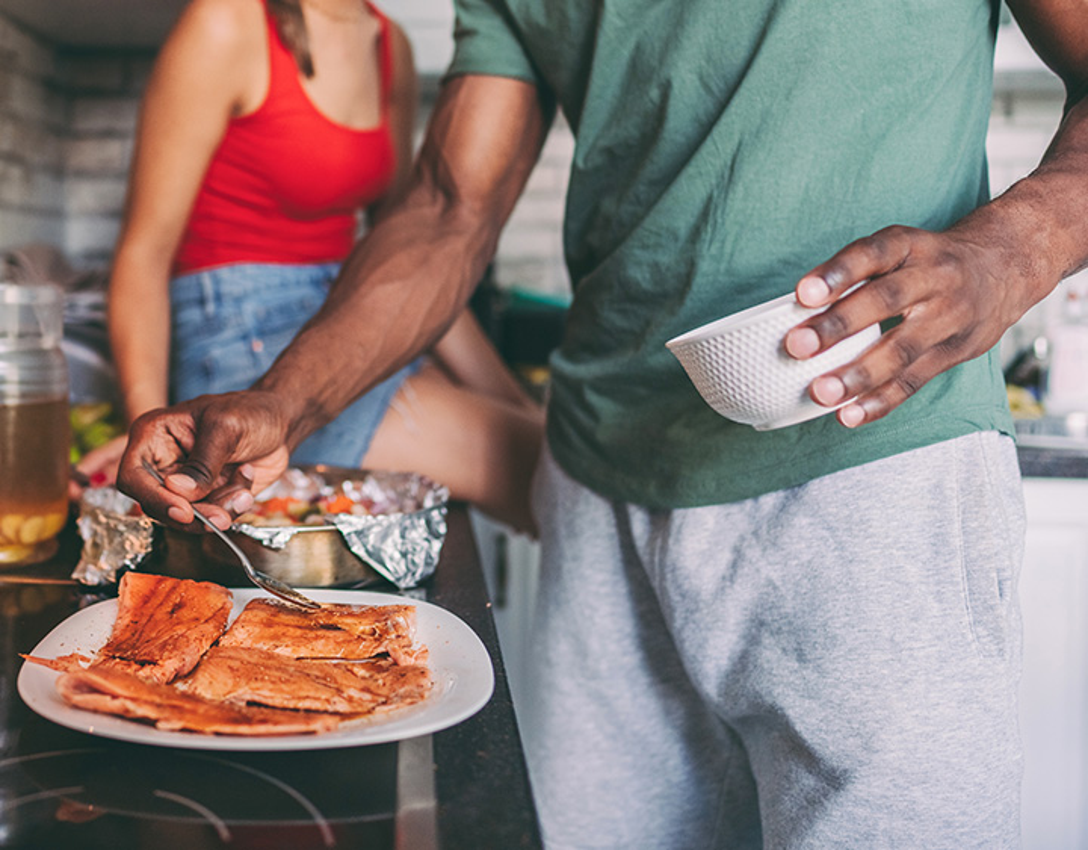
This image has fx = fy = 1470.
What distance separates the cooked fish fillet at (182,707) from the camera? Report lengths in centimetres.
~82.9 cm
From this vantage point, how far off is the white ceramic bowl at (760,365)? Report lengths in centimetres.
~86.2 cm
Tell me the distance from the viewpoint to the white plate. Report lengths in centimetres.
~83.3 cm
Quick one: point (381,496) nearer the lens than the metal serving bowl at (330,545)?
no
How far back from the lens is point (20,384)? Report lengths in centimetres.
~118.2 cm
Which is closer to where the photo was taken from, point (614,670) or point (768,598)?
point (768,598)
